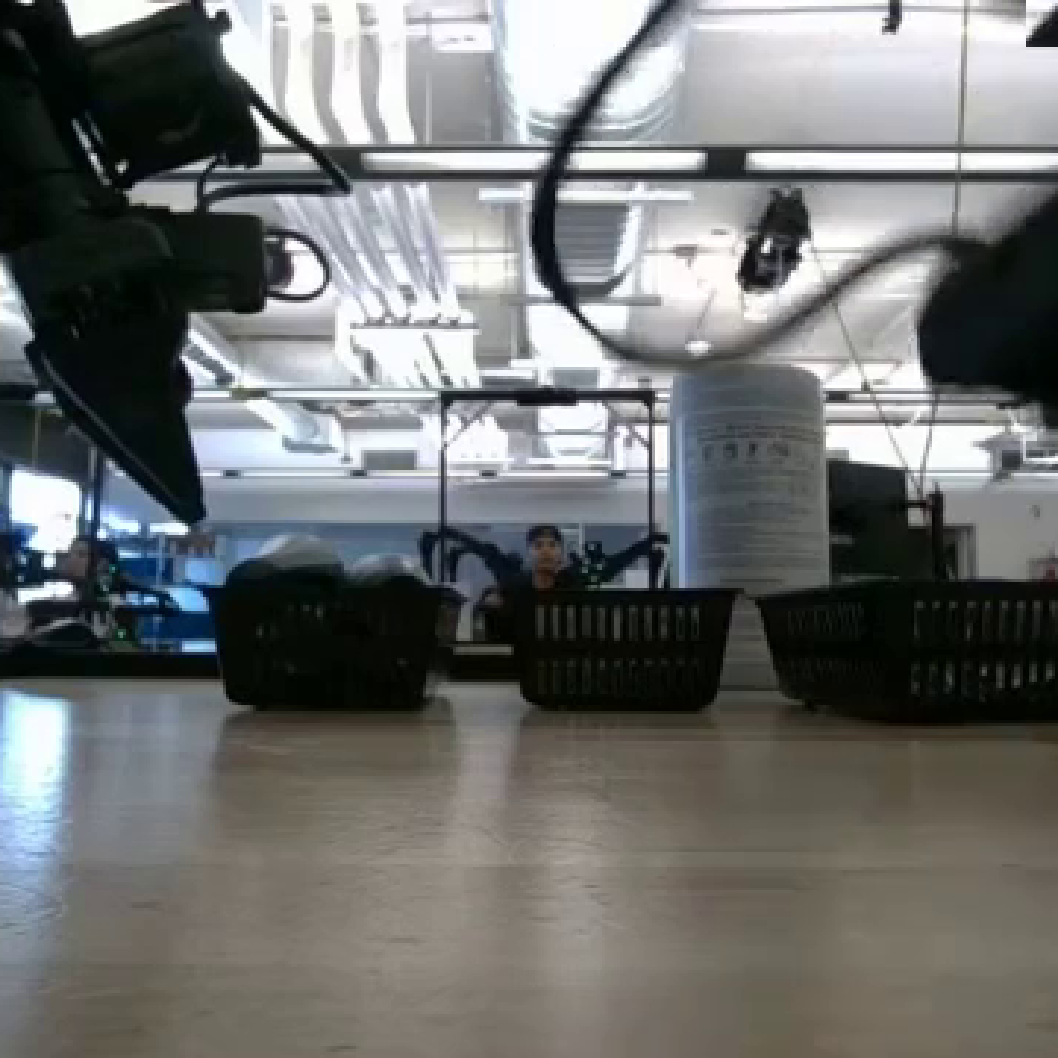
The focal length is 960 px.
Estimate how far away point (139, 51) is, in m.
0.436
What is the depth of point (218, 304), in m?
0.479
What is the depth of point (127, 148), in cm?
45.2
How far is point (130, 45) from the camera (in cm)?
43.8
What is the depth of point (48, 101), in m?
0.431
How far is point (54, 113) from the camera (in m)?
0.431
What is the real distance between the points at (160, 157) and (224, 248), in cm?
5.8
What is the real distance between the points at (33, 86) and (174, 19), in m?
0.075
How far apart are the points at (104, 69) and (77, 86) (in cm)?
1.8
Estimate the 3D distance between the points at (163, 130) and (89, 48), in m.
0.054
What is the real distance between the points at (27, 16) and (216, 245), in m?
0.119
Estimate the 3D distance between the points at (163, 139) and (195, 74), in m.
0.033
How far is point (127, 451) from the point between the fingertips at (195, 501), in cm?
5.2
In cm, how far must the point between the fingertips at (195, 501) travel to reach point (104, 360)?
7.4
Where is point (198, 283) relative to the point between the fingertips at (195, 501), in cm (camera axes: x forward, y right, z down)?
1.6, -0.5, -10.4
